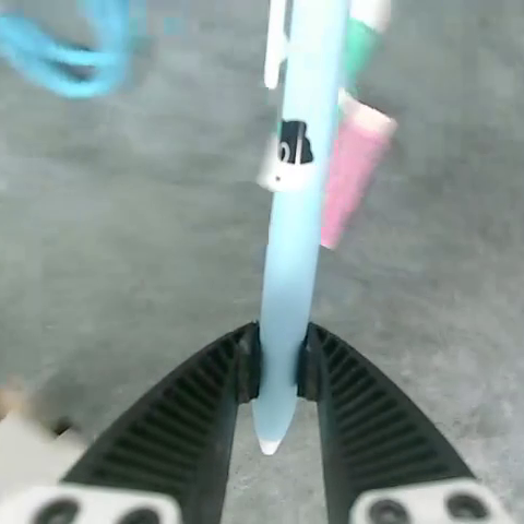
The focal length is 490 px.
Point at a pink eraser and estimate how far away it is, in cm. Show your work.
Location: (365, 131)
Edges: (337, 244), (372, 108)
Size in the image = √((372 - 337)² + (244 - 108)²) = 140 px
Real size ≈ 6.1 cm
Depth = focal length · real size / size in the image = 490 · 6.1 / 140 = 21.4 cm
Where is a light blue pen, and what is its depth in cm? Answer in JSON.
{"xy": [301, 152], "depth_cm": 11.2}
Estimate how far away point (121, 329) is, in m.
0.225
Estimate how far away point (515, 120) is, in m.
0.213
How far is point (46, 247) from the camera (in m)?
0.210
